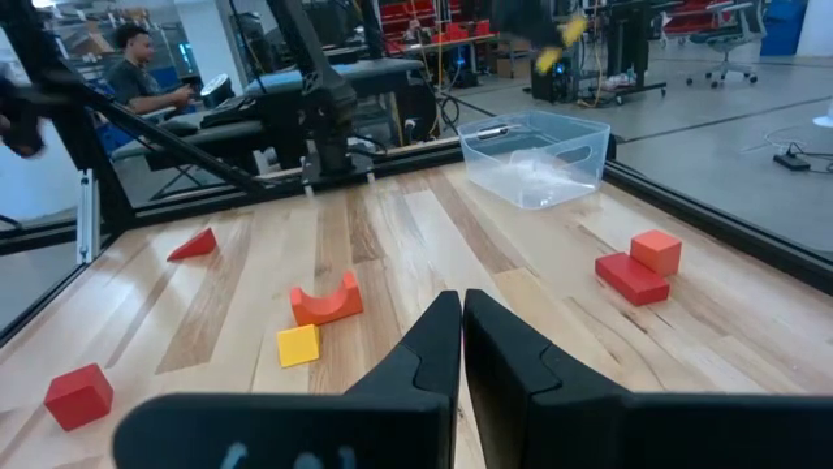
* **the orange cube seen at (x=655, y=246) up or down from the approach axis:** Down.
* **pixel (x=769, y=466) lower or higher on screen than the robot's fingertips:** Lower.
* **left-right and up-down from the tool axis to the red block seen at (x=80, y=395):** Left by 10.4 inches / down by 6.3 inches.
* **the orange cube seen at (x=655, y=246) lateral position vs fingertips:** Right by 7.6 inches.
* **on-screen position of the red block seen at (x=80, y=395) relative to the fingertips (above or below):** Below.
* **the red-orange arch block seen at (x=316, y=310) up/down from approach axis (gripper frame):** Down by 5.6 inches.
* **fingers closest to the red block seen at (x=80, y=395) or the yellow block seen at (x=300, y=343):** The yellow block.
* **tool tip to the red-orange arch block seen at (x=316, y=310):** 11.8 inches.
